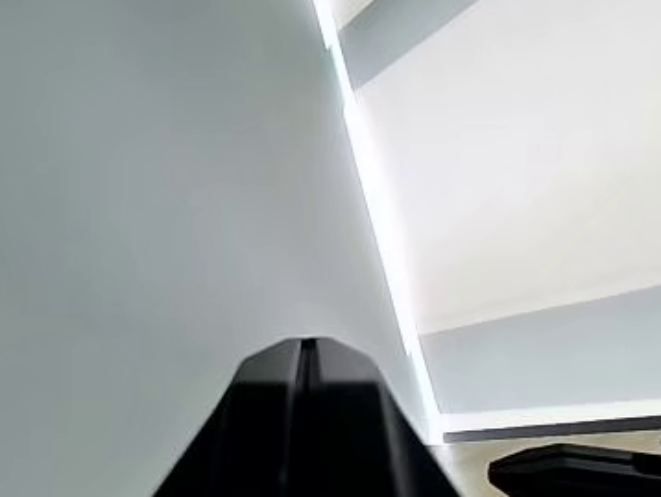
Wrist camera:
closer to camera: point (591, 241) or point (405, 202)?
point (591, 241)
Assess if point (54, 368) is at a larger distance from the camera than point (133, 132).
nope
Distance of point (300, 233) from the lens?
0.961 meters
Point (517, 226) — depth?
0.921 meters
what depth is point (628, 146) at
0.815 meters
